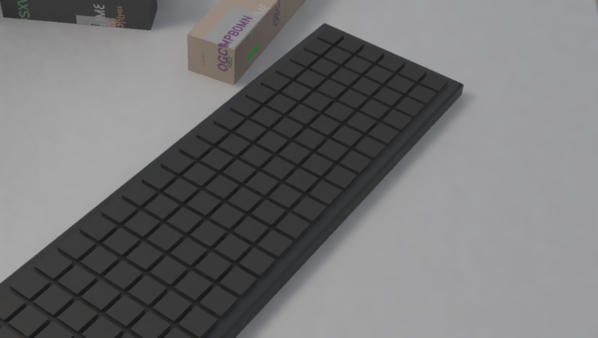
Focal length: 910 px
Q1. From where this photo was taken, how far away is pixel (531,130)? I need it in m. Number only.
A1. 0.691

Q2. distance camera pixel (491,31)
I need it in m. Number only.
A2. 0.785

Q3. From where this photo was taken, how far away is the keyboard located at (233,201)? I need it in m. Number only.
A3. 0.594

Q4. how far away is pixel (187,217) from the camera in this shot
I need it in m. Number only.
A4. 0.581

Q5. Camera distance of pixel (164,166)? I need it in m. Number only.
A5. 0.615

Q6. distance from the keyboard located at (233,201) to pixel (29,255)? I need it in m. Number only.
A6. 0.132

